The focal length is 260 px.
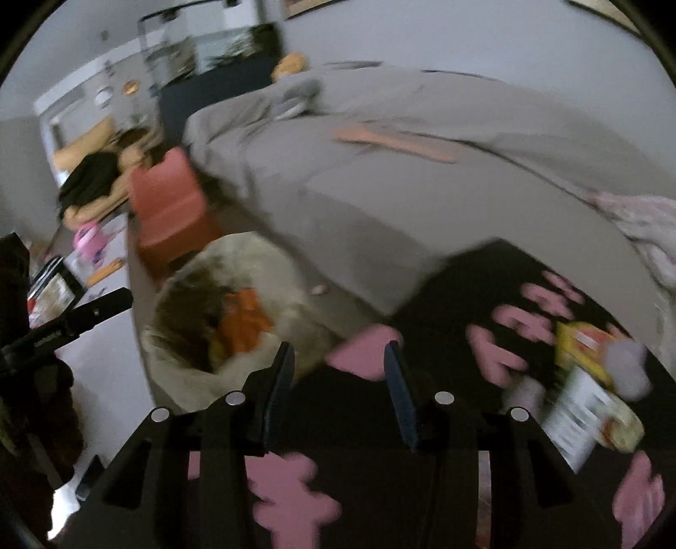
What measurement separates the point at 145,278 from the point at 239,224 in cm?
67.7

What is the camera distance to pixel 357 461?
18.2cm

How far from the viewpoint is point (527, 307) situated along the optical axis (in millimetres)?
266

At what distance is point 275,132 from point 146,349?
1.094 m

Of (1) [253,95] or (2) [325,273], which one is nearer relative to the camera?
(2) [325,273]

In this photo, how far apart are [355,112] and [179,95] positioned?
1.206m

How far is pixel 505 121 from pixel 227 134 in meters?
1.381

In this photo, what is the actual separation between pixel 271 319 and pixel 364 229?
13.26 inches

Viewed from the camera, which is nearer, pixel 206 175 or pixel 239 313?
pixel 239 313

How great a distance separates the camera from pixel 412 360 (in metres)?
0.246

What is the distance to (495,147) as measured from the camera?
0.700 m

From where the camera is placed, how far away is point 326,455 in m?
0.189

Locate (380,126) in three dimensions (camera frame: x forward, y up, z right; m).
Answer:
(0.967, 0.676, 0.177)

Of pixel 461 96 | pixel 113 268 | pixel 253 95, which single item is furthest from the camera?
pixel 253 95

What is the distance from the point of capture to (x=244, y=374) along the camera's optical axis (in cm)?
21.8

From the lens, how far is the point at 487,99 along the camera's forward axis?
2.063 ft

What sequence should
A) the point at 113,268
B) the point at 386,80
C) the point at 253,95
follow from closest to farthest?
the point at 113,268, the point at 386,80, the point at 253,95

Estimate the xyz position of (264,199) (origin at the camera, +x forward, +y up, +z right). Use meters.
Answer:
(0.935, 0.321, -0.282)

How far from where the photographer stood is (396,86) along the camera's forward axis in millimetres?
870

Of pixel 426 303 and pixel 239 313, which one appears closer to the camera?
pixel 426 303

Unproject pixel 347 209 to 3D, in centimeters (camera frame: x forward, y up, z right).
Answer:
(59.1, 17.3, 2.1)

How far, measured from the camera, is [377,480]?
0.167 meters

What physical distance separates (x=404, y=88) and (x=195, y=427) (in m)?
1.217
